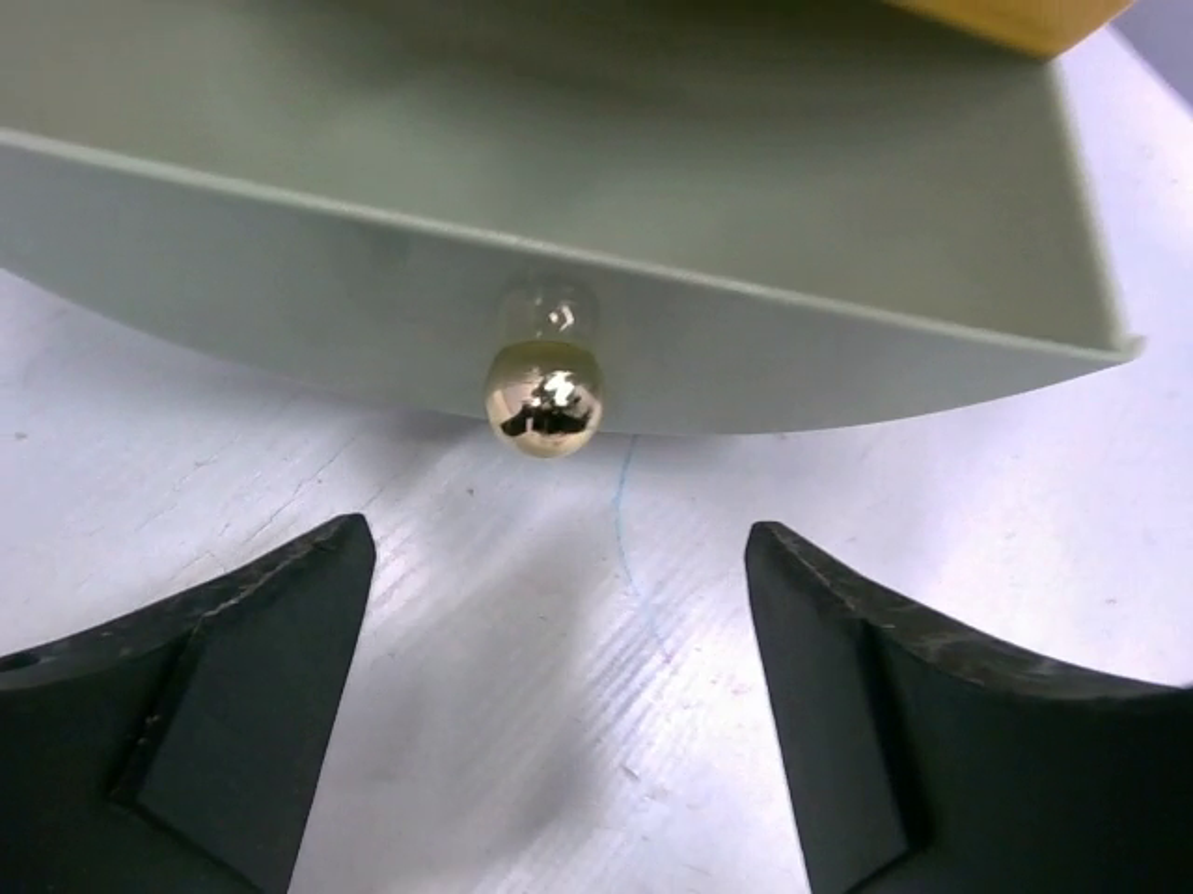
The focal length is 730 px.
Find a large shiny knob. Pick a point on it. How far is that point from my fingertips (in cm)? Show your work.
Where the fingertips would meet: at (556, 536), depth ~ 14.9 cm
Large shiny knob: at (545, 408), depth ~ 12.7 cm
Ahead = object depth - fingertip depth = 12.7 - 14.9 = -2.2 cm
Right of the fingertips ~ -0.1 cm
Down from the fingertips ~ -2.5 cm
Straight-line distance = sqrt(ahead**2 + right**2 + down**2) = sqrt((-2.2)**2 + (-0.1)**2 + (-2.5)**2) = 3.3 cm
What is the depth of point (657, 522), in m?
0.201
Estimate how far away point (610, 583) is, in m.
0.191
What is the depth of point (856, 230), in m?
0.181
